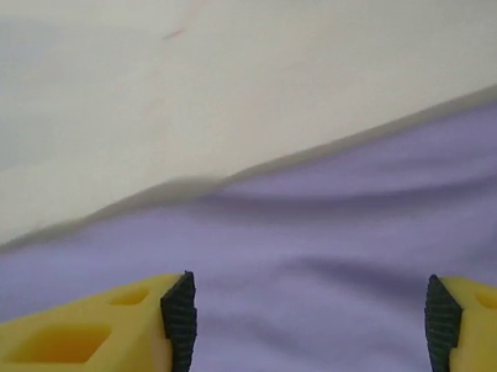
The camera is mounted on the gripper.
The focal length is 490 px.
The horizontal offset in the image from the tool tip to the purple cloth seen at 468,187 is 6 centimeters to the right.
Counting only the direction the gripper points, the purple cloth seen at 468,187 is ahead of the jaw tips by 8 centimeters.
